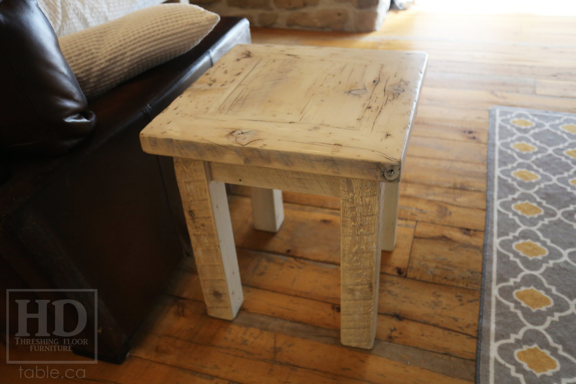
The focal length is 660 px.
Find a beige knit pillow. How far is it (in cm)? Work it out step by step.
Location: (134, 44)
Edge pixels: (71, 67), (215, 13)
Apparent span = √((215 − 71)² + (67 − 13)²) = 154 px
True span ≈ 39.3 cm
Distance = focal length × true span ÷ apparent span = 660 × 39.3 ÷ 154 = 168.4 cm
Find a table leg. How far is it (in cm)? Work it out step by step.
Location: (360, 260)
Edge pixels: (358, 346), (361, 180)
Apparent span = √((361 − 358)² + (346 − 180)²) = 166 px
True span ≈ 39.1 cm
Distance = focal length × true span ÷ apparent span = 660 × 39.1 ÷ 166 = 155.5 cm
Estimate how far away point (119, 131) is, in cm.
158.3
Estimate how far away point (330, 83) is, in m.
1.637
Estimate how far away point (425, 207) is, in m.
2.198
